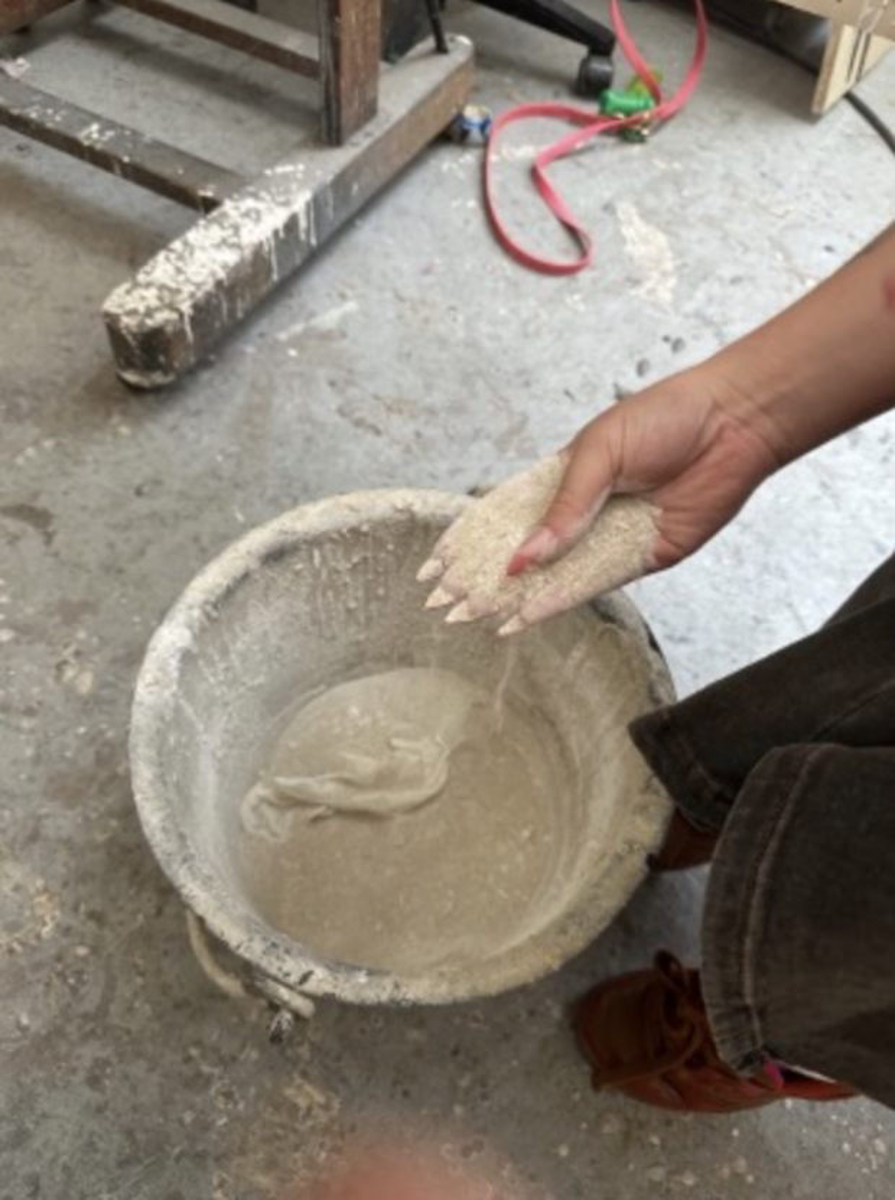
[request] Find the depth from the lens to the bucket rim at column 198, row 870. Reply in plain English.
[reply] Looks like 0.982 metres.
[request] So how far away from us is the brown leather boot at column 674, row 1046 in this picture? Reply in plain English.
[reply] Its depth is about 1.077 metres.
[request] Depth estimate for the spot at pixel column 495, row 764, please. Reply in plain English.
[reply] Looks like 1.226 metres.
